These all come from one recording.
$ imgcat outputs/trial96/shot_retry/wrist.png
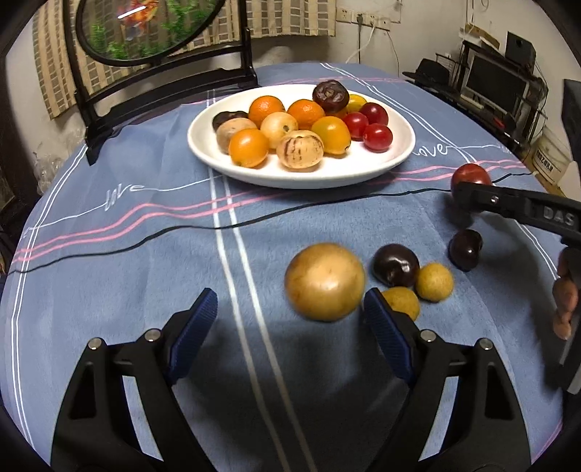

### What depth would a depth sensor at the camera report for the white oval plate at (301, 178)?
~14.8 cm.

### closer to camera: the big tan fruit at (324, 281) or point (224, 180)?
The big tan fruit at (324, 281).

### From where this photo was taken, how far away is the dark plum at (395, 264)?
~12.3 cm.

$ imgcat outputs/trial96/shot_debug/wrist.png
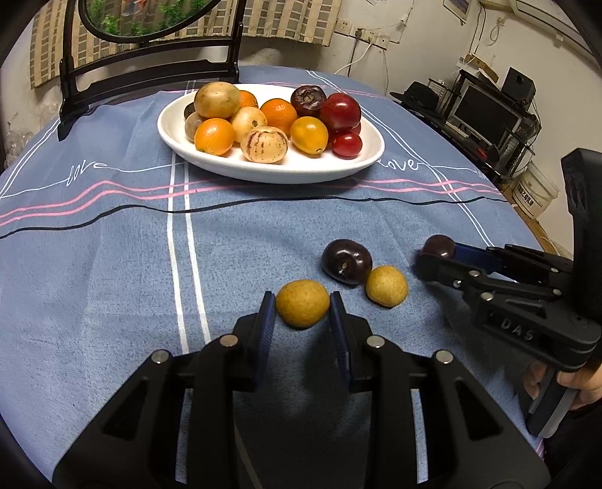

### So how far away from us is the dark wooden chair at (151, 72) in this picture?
~27.2 cm.

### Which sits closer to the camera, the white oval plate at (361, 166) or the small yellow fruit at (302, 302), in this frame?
The small yellow fruit.

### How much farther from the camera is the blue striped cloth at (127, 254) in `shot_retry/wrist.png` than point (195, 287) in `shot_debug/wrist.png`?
2.7 cm.

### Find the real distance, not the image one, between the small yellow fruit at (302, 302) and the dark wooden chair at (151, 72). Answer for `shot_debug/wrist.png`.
~46.3 cm.

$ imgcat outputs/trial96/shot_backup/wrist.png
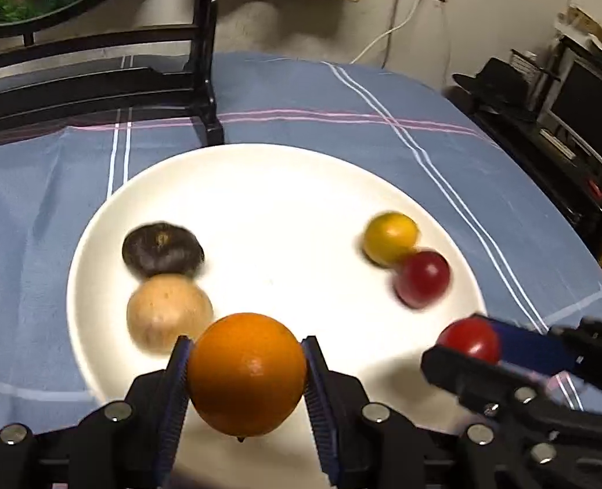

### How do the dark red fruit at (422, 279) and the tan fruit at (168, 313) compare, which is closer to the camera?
The tan fruit.

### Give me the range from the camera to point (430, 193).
~33.2 cm.

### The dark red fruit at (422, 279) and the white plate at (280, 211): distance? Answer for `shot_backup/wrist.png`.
~11.5 cm.

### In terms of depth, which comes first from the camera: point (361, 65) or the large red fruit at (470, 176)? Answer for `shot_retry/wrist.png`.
The large red fruit at (470, 176).

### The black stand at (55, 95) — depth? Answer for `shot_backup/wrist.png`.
~26.4 cm.

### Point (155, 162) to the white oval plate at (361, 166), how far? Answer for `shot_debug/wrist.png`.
~19.4 cm.

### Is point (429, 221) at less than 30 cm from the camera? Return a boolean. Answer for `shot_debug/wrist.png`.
True

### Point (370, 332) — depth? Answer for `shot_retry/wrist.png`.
~11.6 cm.

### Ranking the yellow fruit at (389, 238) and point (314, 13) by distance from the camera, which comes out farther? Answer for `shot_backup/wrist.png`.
Point (314, 13).

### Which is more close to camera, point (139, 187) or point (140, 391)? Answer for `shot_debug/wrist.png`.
Point (140, 391).

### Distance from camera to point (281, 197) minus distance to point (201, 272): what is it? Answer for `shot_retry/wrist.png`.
~4.1 cm.

